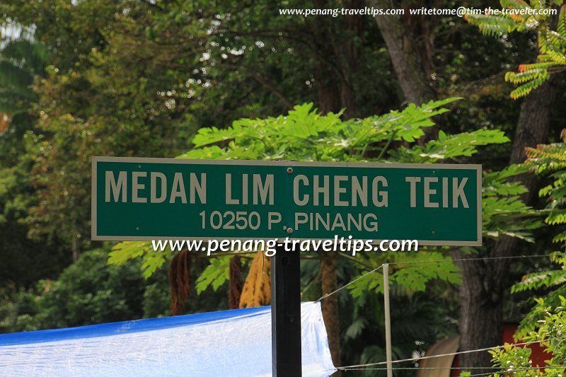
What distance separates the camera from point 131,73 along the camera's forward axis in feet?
86.2

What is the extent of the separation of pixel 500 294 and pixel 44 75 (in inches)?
1338

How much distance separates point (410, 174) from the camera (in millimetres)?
5566

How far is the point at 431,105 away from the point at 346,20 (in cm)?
986

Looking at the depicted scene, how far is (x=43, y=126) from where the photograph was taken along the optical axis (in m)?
31.0

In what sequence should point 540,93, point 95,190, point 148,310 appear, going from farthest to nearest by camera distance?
point 148,310, point 540,93, point 95,190

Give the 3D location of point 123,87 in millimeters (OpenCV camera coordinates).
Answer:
(-2750, -1744, 26430)

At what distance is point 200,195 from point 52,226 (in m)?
27.7

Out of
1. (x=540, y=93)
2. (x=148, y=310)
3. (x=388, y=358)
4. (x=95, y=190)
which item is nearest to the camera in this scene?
(x=95, y=190)

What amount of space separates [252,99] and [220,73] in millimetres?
3884

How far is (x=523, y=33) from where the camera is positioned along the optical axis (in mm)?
25665

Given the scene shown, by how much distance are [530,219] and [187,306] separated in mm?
20746

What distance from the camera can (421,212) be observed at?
5.55 m

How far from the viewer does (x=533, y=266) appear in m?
28.2

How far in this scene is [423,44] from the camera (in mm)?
24065

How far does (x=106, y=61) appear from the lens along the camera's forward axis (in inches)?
1070

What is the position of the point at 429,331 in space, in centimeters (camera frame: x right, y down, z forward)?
(265, 258, 2773)

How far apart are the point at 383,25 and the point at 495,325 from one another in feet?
15.2

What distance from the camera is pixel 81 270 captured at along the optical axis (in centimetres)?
4190

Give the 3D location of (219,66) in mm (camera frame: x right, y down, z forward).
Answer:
(-1016, -1964, 24603)

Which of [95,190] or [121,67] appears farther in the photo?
[121,67]

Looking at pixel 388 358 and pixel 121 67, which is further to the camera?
pixel 121 67

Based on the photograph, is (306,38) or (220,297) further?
(220,297)
